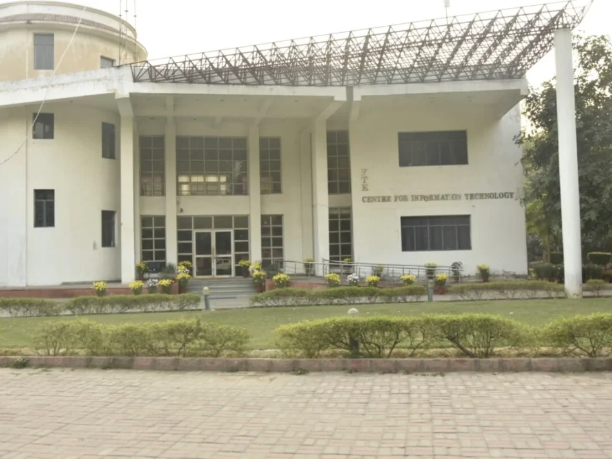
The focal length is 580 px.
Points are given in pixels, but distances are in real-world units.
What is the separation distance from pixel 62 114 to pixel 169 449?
771 inches

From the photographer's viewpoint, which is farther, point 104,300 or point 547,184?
point 547,184

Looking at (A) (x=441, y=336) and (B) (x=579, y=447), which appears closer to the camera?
(B) (x=579, y=447)

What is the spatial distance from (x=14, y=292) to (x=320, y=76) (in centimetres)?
1324

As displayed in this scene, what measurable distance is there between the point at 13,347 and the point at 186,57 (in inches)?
495

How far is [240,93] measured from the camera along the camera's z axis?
20.9 m

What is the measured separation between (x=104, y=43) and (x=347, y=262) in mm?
13529

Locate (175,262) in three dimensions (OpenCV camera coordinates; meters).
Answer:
(-5.50, 1.40, 24.39)

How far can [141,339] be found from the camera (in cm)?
841

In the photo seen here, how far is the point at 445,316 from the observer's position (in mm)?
8131

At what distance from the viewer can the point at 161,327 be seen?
8.35 metres

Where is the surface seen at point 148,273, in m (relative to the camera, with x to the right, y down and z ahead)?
(-6.41, 1.77, 23.54)

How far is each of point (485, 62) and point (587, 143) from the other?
178 inches

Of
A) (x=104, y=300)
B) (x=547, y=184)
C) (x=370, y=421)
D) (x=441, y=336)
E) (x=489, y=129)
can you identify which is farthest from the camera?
(x=489, y=129)

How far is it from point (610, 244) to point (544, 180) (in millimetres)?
20479

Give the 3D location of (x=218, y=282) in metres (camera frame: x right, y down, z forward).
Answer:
(-3.45, 2.09, 22.77)

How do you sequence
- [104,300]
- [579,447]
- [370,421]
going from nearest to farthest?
[579,447]
[370,421]
[104,300]

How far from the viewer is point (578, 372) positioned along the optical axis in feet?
23.9

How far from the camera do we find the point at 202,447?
16.2 feet

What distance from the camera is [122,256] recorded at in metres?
21.6

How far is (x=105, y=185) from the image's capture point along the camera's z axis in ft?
74.3

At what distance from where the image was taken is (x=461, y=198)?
23.5 meters

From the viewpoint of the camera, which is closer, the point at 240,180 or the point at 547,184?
the point at 547,184
